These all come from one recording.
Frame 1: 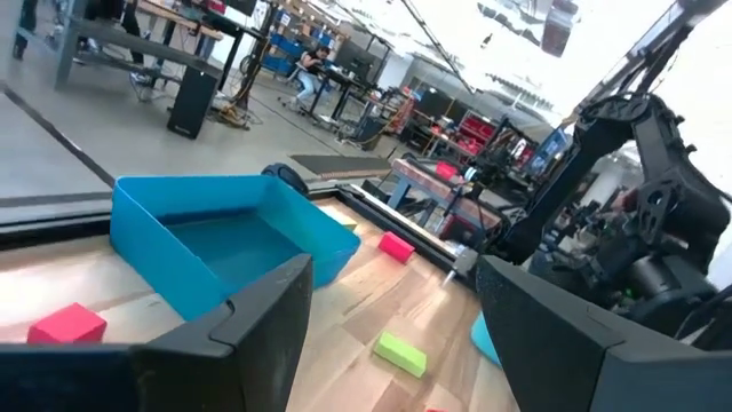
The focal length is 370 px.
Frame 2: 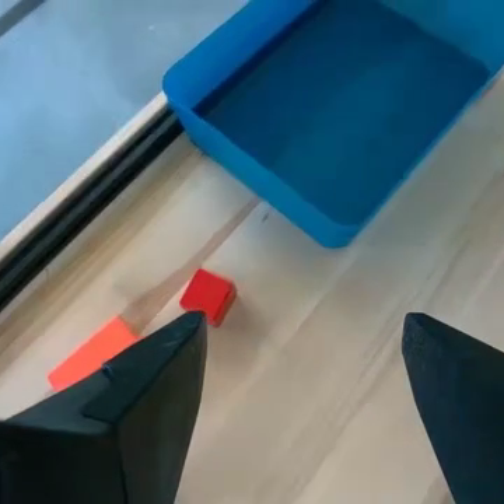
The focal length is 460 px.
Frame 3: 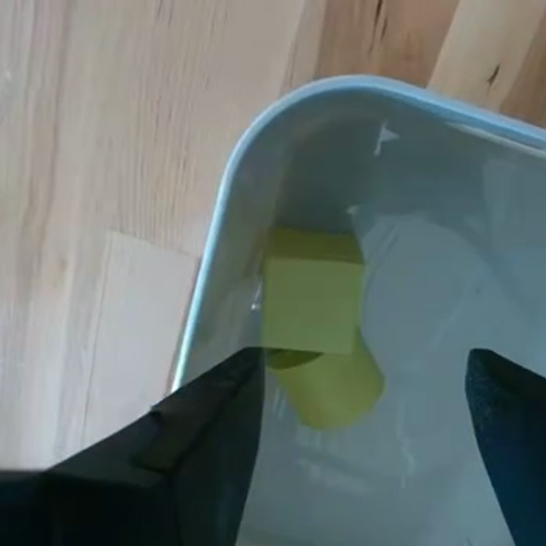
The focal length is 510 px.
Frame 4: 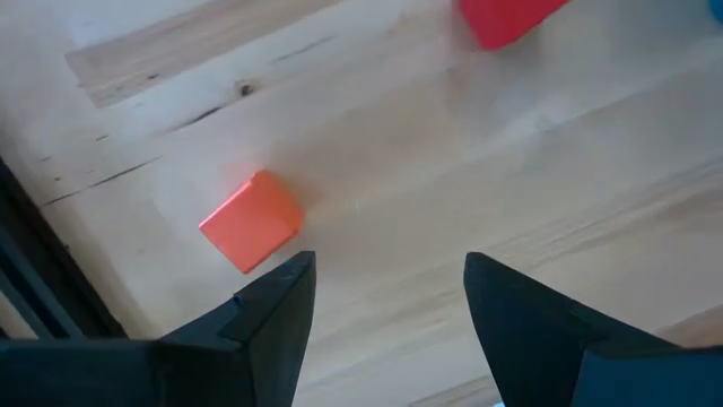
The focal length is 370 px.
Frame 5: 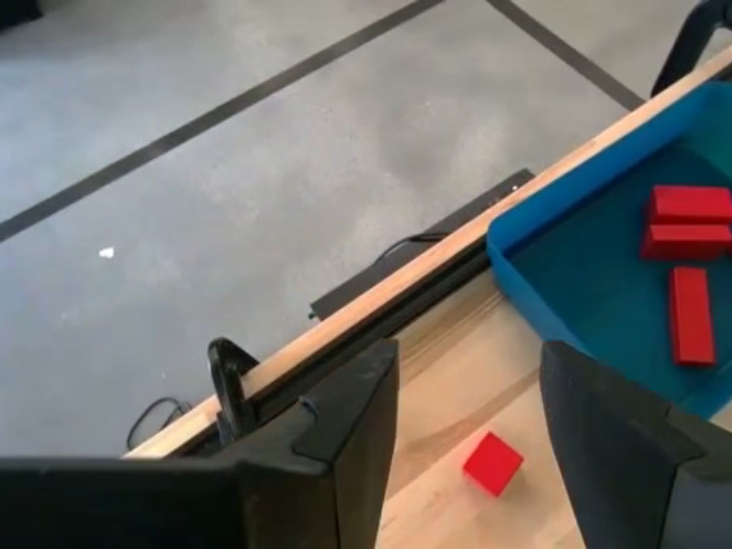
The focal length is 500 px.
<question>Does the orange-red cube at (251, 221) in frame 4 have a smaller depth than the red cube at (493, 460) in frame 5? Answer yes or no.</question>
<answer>Yes.</answer>
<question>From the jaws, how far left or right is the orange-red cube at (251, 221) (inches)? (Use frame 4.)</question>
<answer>left: 2.2</answer>
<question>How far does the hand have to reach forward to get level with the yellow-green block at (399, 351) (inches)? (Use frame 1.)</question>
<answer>9.8</answer>
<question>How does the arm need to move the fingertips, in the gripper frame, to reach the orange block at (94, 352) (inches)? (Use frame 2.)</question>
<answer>left: 5.1, then down: 4.2, then forward: 6.5</answer>
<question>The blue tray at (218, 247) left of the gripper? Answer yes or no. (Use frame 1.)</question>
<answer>Yes.</answer>
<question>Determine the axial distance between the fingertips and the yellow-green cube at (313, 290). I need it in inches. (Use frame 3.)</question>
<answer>1.6</answer>
